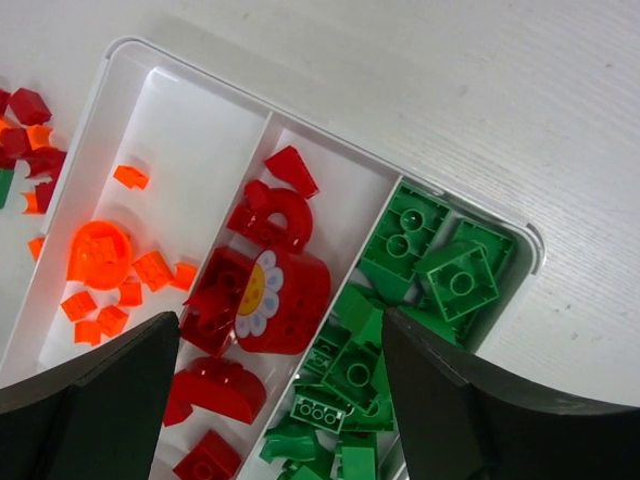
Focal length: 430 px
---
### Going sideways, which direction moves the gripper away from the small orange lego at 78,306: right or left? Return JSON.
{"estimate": "right"}

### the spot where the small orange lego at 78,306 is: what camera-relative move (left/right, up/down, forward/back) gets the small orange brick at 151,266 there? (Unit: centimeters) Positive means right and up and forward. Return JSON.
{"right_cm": -5.9, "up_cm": -2.9, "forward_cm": 2.0}

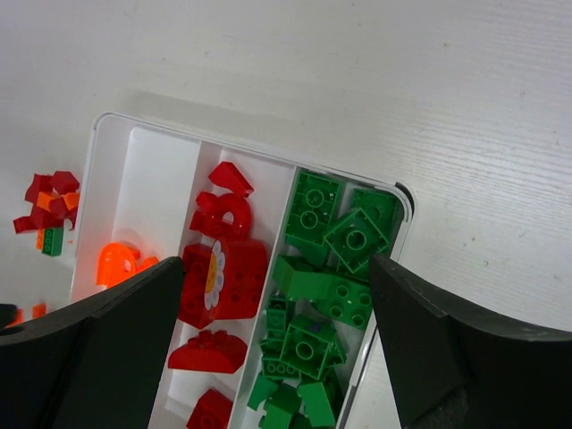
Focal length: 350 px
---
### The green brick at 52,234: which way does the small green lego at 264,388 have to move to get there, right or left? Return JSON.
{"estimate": "left"}

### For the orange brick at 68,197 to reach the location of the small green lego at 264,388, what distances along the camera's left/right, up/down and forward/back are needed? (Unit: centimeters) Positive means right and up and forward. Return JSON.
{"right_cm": 20.2, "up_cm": -15.9, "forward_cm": -6.7}

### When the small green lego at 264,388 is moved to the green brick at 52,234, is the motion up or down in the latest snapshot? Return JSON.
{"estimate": "up"}

